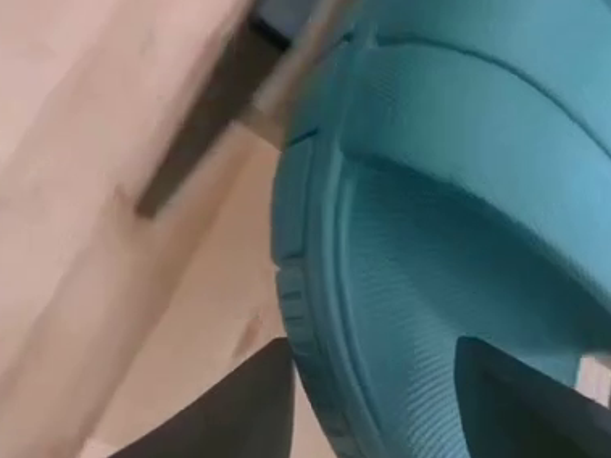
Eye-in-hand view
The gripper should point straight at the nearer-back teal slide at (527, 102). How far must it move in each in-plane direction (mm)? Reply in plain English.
Correction is 33 millimeters to the right and 49 millimeters up.
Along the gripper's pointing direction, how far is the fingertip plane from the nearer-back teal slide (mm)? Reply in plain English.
Approx. 25 millimeters.
